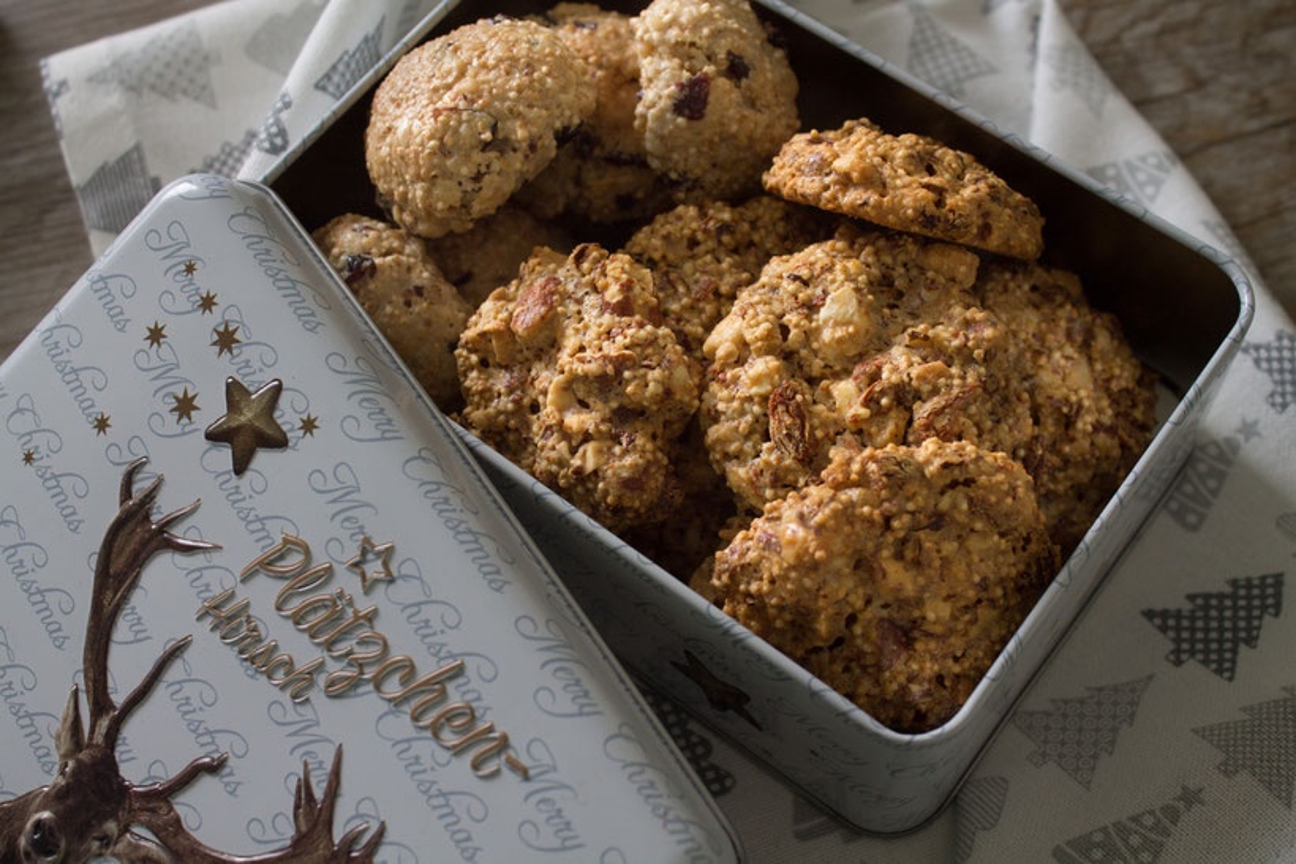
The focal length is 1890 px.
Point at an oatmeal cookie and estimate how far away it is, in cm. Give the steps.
Position in the image: (893, 575)
Endpoints: (729, 613), (1045, 537)
Apparent size = sqrt((1045 - 729)**2 + (613 - 537)**2) = 325 px
Actual size ~ 5.5 cm
Distance from the camera = focal length * actual size / apparent size = 1890 * 5.5 / 325 = 32.0 cm
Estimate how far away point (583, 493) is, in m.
0.337
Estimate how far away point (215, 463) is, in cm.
32.8
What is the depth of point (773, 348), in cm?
33.7
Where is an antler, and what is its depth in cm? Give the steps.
Position in the image: (116, 591)
Endpoints: (97, 743), (144, 458)
Apparent size = sqrt((144 - 97)**2 + (743 - 458)**2) = 289 px
Actual size ~ 5.0 cm
Distance from the camera = focal length * actual size / apparent size = 1890 * 5.0 / 289 = 32.7 cm
